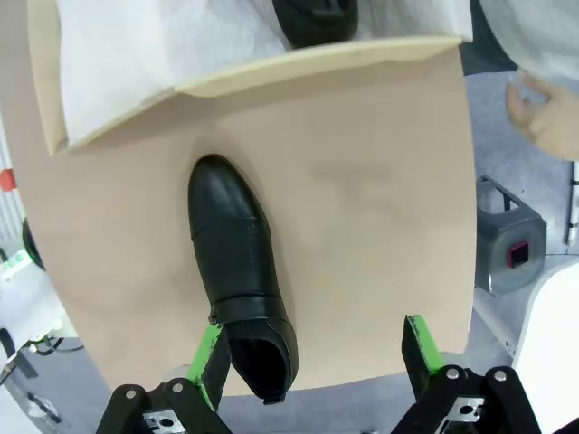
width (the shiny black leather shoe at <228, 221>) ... 7.4 cm
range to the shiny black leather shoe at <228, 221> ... 31.2 cm
